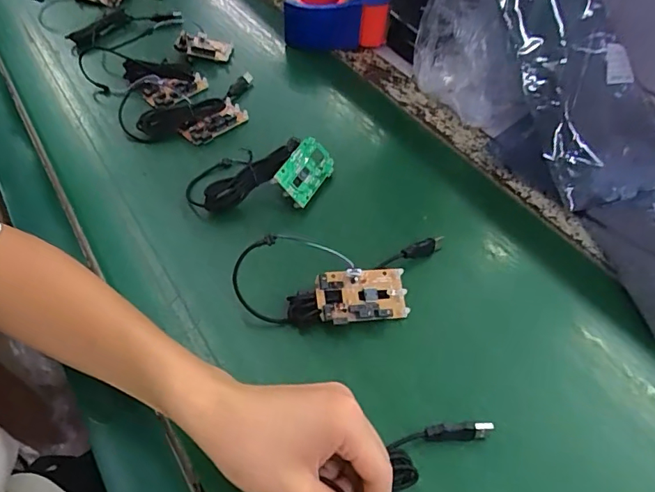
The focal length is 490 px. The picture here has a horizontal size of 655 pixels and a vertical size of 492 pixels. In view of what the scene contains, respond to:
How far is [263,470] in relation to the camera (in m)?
0.271

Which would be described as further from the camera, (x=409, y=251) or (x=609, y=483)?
(x=409, y=251)

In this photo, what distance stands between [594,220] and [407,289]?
221mm

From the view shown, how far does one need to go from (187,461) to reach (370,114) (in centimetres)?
47.2

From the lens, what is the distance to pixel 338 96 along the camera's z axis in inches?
26.28

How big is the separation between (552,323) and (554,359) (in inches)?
1.29

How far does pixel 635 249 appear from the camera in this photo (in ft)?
1.659

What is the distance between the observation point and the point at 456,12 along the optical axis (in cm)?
64.7

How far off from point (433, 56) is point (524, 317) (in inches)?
15.12

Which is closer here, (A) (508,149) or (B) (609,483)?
(B) (609,483)

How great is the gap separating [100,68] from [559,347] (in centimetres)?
66.5

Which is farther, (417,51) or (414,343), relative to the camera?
(417,51)

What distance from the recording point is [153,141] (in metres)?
0.577

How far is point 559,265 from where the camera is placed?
0.483 metres

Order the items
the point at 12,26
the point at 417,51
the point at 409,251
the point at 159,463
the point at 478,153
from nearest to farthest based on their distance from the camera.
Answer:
the point at 159,463
the point at 409,251
the point at 478,153
the point at 417,51
the point at 12,26

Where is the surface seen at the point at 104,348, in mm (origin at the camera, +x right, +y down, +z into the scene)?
(-149, 68, 308)

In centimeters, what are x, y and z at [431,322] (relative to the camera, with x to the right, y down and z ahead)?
(9.1, 6.8, 43.8)

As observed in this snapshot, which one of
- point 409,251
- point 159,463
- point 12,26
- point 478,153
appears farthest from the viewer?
point 12,26

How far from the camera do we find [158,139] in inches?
23.00

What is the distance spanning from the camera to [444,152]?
60.0cm

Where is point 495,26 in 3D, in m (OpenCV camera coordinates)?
(0.197, -0.260, 0.615)

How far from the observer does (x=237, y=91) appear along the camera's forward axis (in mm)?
663

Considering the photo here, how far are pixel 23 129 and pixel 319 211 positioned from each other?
389mm
